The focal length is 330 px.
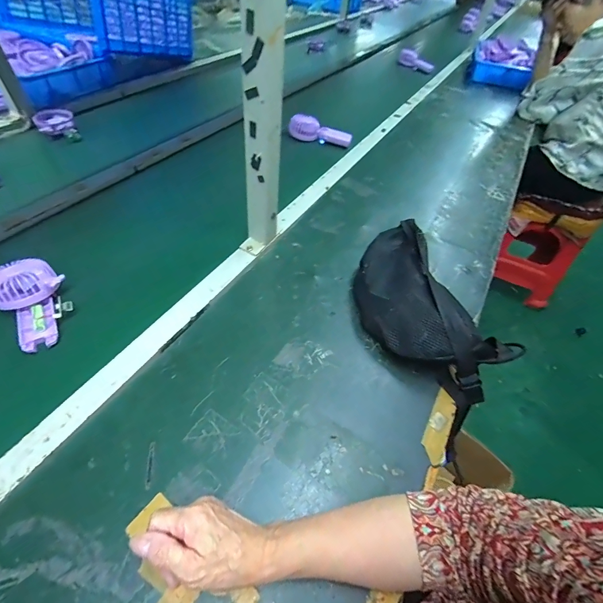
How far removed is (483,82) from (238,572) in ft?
7.022

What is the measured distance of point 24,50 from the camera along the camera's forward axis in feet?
3.572

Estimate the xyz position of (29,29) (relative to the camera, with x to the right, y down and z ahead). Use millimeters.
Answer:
(-1006, -1006, 1217)

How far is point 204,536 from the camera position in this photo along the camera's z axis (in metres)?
0.292

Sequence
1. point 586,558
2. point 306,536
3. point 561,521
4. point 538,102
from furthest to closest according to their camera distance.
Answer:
point 538,102
point 306,536
point 561,521
point 586,558

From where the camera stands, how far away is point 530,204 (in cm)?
139.6

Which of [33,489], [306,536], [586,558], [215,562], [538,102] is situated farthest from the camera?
[538,102]

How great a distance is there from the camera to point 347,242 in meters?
0.679

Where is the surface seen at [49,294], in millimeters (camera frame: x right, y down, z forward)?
(-386, -10, 503)

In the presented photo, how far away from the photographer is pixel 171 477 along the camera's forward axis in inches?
15.05

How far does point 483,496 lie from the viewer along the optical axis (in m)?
0.318

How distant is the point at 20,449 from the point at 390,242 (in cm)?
59.6

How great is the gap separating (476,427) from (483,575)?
51.68 inches

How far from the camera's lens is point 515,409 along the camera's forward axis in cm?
132.9

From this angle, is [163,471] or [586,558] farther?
[163,471]

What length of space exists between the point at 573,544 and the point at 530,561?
0.114ft

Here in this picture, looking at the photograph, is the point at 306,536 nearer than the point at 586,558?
No

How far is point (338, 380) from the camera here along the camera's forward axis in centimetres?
47.4

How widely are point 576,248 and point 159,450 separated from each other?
184.9 centimetres

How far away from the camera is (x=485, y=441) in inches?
55.14

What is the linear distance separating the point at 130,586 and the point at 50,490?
137 mm

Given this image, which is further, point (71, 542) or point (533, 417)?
point (533, 417)

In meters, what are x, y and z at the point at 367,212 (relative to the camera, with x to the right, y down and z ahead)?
(0.150, -0.201, 0.743)
